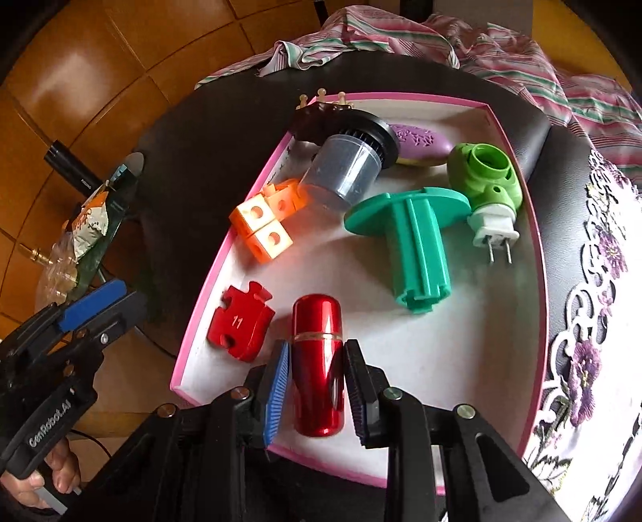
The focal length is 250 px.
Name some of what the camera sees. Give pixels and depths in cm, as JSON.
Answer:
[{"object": "pink-rimmed white cardboard tray", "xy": [224, 257], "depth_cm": 15.3}, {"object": "glossy red metal capsule-shaped cylinder", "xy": [317, 361], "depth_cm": 10.8}, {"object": "lilac oval soap-like block", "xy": [417, 142], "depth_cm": 15.1}, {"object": "black ribbed cap", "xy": [384, 136], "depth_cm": 14.0}, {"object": "wide flange", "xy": [409, 249], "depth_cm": 11.2}]

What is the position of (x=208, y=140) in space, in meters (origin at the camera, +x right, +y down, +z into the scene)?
(-0.164, -0.213, 0.307)

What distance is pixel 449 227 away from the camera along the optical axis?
14.5cm

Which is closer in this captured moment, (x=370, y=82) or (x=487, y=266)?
(x=487, y=266)

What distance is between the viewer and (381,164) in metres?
0.153

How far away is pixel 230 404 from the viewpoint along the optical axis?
0.072m

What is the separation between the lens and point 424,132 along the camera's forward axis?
0.151 metres

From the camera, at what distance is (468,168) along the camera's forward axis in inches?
4.72

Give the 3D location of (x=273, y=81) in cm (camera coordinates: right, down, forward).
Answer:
(-8.2, -38.4, 35.7)

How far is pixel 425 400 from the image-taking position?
4.34 inches

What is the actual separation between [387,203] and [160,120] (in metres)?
0.767

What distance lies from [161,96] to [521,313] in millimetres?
1018

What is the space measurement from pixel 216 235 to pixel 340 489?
0.718 ft

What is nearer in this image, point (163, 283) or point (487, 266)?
point (487, 266)

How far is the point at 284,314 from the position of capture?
15.3cm

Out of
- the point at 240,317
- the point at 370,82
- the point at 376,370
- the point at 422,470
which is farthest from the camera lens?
the point at 370,82

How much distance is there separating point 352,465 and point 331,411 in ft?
0.139

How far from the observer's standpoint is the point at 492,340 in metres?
0.111
